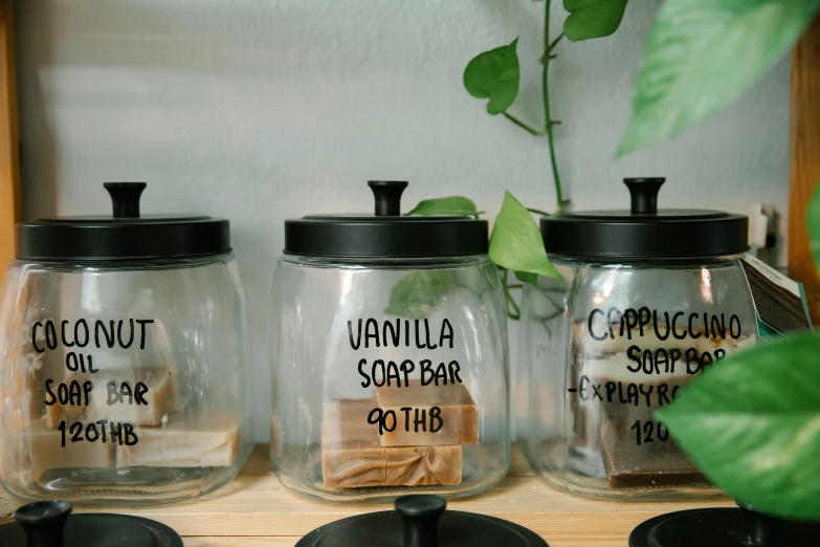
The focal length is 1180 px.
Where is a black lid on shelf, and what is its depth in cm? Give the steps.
Position in the image: (122, 233)
Endpoints: (17, 237), (228, 231)
Apparent size = sqrt((228 - 17)^2 + (237 - 231)^2) = 211 px
Actual size ≈ 16.1 cm
Depth = focal length * actual size / apparent size = 1180 * 16.1 / 211 = 90.0 cm
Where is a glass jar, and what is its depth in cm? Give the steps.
Position in the image: (388, 355)
Endpoints: (384, 182), (391, 497)
Apparent size = sqrt((391 - 384)^2 + (497 - 182)^2) = 315 px
Actual size ≈ 24.8 cm
Depth = focal length * actual size / apparent size = 1180 * 24.8 / 315 = 92.9 cm
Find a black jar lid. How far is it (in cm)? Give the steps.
Position in the image: (422, 528)
Endpoints: (307, 534), (546, 543)
Apparent size = sqrt((546 - 307)^2 + (543 - 534)^2) = 239 px
Actual size ≈ 16.4 cm
Depth = focal length * actual size / apparent size = 1180 * 16.4 / 239 = 81.0 cm
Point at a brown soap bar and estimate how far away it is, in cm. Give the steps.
Position in the image: (376, 459)
Endpoints: (322, 436), (461, 479)
Apparent size = sqrt((461 - 322)^2 + (479 - 436)^2) = 145 px
Actual size ≈ 11.2 cm
Depth = focal length * actual size / apparent size = 1180 * 11.2 / 145 = 91.1 cm
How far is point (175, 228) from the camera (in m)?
0.910
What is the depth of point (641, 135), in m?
0.565
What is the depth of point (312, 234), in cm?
89.7
